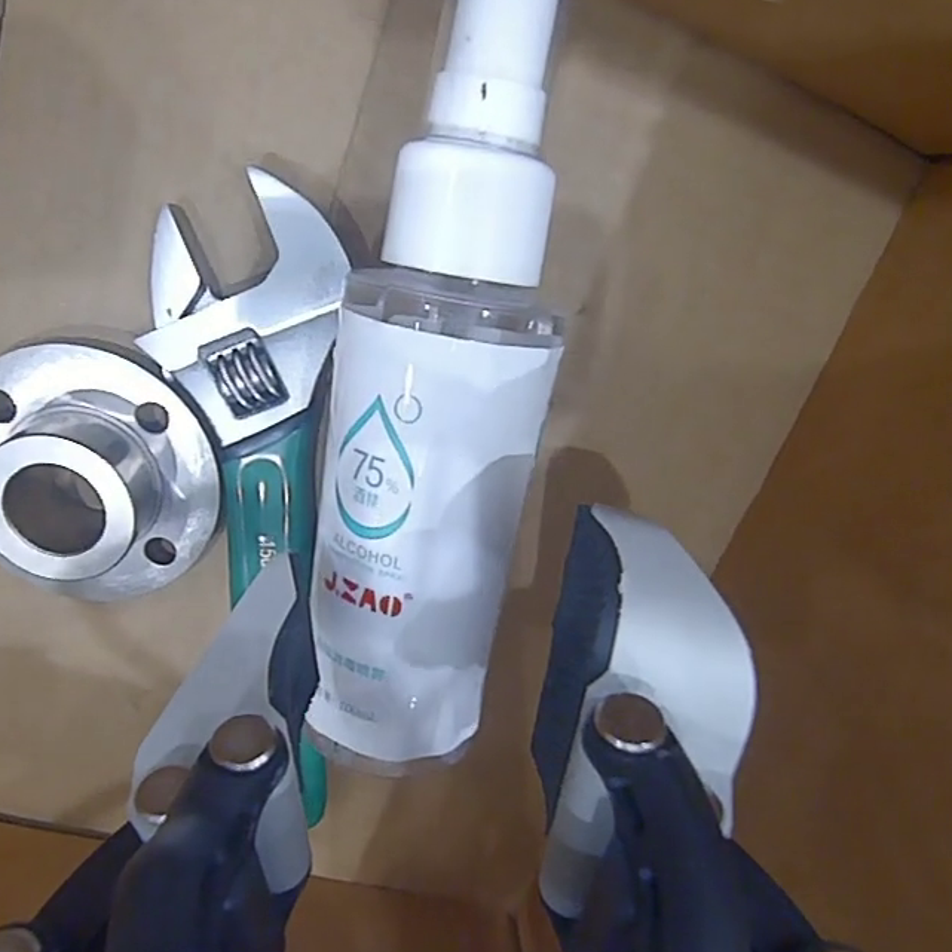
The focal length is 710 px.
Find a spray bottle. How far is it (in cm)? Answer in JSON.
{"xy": [447, 354], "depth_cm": 11.2}
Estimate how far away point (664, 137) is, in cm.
13.1
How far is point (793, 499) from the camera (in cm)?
15.6
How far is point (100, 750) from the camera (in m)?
0.186
